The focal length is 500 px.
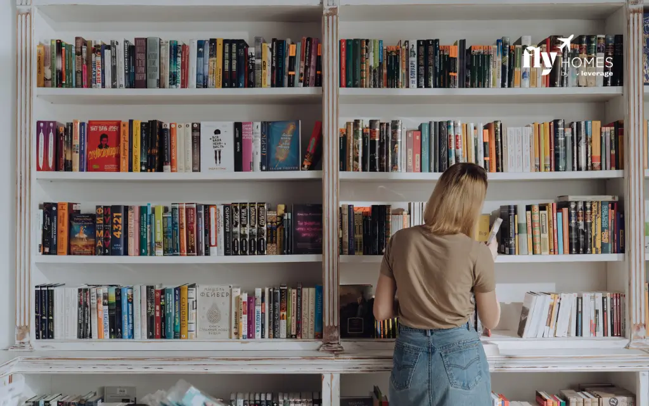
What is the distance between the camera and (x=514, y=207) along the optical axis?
2379 mm

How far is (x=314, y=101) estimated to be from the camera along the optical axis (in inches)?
100.0

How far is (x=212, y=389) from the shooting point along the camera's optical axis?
257 cm

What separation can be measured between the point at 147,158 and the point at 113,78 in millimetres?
419

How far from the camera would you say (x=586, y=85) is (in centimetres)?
239

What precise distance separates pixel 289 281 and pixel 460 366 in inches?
41.0

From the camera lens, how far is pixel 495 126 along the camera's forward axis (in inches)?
93.4

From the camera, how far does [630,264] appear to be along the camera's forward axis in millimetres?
2322

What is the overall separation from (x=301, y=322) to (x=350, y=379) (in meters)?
0.46

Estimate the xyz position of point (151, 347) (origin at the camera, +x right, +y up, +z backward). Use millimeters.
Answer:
(-802, -667, -2322)

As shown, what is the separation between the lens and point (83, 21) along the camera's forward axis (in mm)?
2590

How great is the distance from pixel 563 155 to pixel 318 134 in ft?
3.83

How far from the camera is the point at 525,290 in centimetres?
259

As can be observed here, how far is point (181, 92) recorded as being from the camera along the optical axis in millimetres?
2348

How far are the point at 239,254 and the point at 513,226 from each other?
1298 millimetres

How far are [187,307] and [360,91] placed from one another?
1.29m

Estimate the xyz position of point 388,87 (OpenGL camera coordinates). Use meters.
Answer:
(0.30, 0.54, -2.36)

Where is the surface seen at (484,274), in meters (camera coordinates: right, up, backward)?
(0.59, -0.26, -1.86)
